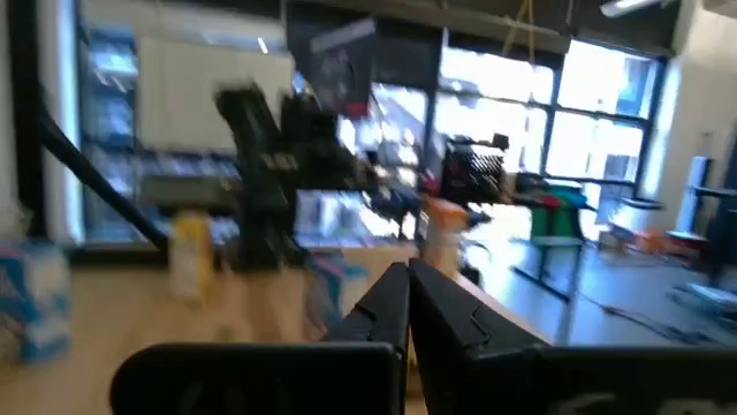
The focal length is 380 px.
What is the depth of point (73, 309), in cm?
51.6
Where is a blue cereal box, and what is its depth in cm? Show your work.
Pixel: (35, 269)
Edge pixels: (35, 242), (35, 362)
Apparent size = 362 − 242 = 120 px
Actual size ≈ 12.9 cm
Distance = focal length × actual size ÷ apparent size = 380 × 12.9 ÷ 120 = 40.9 cm
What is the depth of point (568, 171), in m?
4.313
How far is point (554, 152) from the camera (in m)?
4.219
